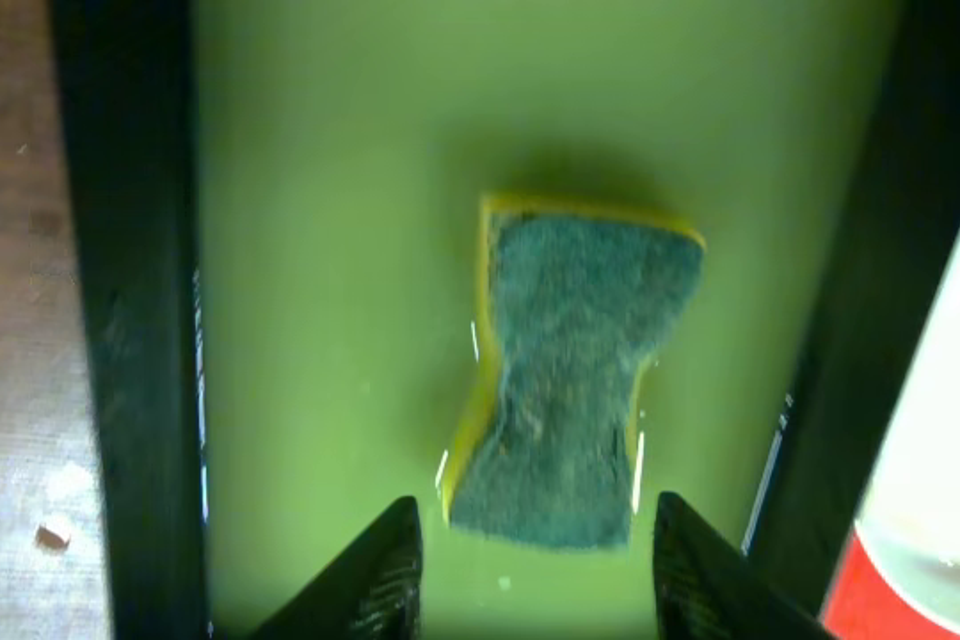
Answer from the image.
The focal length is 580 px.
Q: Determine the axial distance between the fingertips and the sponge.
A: 5.7 centimetres or so.
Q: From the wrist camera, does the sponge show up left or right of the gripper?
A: Pretty sure it's right.
